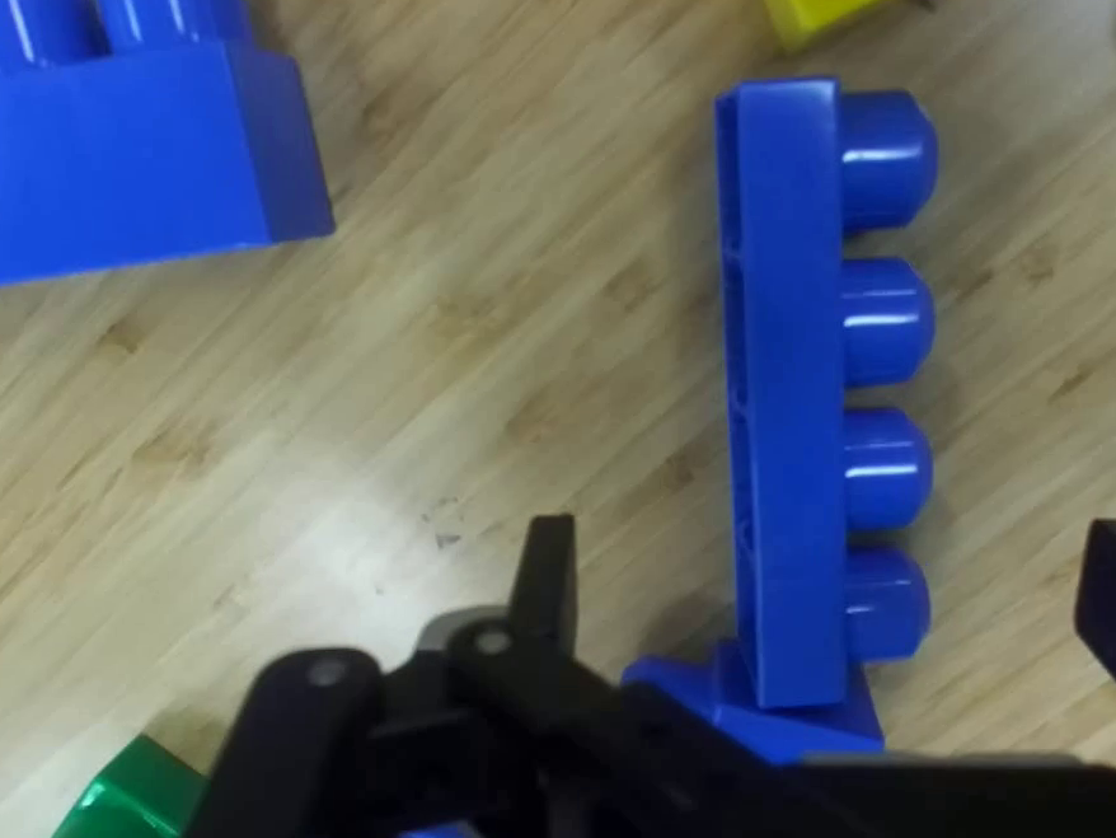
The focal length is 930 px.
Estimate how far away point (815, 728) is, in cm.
19.1
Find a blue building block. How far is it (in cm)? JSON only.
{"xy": [828, 151], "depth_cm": 16.0}
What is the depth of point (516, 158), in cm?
19.5
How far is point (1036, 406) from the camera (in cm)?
20.2
